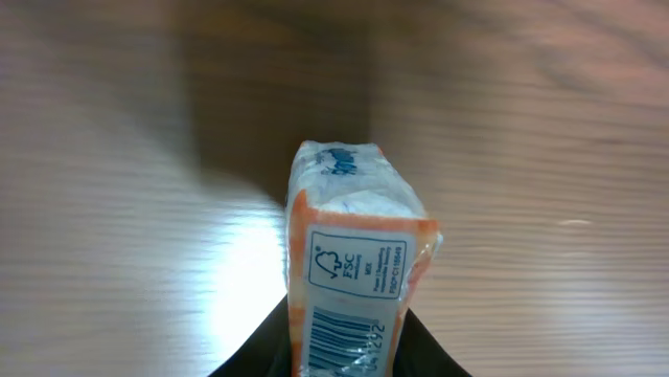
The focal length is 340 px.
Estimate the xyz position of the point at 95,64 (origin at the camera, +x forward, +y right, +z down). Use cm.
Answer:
(9.4, -6.8, -3.5)

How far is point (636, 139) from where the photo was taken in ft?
0.46

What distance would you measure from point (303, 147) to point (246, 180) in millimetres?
23

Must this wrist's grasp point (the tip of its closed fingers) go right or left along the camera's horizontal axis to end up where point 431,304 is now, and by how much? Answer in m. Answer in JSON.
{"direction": "right", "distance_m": 0.042}

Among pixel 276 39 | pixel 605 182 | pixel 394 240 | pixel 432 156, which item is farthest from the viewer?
pixel 605 182

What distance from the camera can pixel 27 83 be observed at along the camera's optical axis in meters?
0.09

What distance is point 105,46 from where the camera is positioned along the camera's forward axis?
0.306 feet

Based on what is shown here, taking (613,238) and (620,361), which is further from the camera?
(620,361)

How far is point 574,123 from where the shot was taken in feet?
0.43

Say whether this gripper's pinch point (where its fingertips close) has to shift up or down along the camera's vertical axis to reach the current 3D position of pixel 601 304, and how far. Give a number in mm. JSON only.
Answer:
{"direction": "down", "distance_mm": 26}

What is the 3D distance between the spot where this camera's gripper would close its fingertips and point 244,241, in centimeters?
4.4

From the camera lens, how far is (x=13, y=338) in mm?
117

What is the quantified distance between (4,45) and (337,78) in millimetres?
90

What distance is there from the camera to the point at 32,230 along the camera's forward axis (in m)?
0.11

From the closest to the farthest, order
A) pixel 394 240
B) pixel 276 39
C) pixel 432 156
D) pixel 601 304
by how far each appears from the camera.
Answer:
1. pixel 394 240
2. pixel 276 39
3. pixel 432 156
4. pixel 601 304

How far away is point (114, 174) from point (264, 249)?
54 mm

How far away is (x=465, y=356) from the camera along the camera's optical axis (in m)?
0.17

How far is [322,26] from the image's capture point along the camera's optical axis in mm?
103

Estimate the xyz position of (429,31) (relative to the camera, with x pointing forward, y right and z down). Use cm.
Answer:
(11.0, 3.0, -5.1)

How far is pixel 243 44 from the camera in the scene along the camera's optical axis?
0.10 metres

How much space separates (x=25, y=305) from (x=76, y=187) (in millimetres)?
47

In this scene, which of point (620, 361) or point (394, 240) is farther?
point (620, 361)

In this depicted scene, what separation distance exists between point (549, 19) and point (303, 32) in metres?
0.09

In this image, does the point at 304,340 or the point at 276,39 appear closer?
the point at 304,340

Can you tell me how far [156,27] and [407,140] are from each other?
0.09 metres

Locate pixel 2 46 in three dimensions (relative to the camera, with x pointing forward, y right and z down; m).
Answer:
(0.089, -0.088, -0.037)

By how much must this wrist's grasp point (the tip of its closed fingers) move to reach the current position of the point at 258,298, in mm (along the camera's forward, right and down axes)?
(35, -29, 9)
